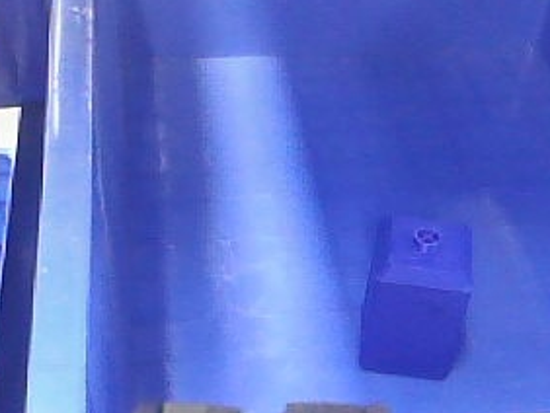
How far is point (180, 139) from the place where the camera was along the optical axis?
62.6 centimetres

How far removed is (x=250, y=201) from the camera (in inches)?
22.98

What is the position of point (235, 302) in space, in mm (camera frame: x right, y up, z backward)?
(-22, -52, -517)

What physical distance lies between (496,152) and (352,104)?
0.335 feet

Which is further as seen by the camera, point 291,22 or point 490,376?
point 291,22

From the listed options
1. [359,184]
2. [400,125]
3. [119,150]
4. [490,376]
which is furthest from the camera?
[400,125]

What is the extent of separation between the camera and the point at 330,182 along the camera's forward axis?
60.1 cm

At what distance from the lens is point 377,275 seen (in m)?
0.442

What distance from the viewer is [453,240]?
1.482 ft

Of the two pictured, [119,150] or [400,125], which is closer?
[119,150]

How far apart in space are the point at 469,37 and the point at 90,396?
19.74 inches

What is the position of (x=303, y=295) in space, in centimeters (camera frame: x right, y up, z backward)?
(1.6, -4.9, -52.5)

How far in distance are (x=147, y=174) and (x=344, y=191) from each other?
123 millimetres

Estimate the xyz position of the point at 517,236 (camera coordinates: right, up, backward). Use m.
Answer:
(0.142, -0.018, -0.571)

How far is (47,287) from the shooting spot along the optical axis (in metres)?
0.300

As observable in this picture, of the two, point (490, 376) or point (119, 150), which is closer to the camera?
point (490, 376)

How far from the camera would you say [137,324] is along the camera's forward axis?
499 mm

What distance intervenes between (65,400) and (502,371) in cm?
28.4

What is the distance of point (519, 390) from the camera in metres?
0.482

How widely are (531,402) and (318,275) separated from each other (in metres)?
0.131

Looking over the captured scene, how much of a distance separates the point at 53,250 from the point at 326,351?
21.6 cm

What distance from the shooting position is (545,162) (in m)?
0.625

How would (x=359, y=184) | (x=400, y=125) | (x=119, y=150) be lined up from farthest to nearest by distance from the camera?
(x=400, y=125) > (x=359, y=184) > (x=119, y=150)
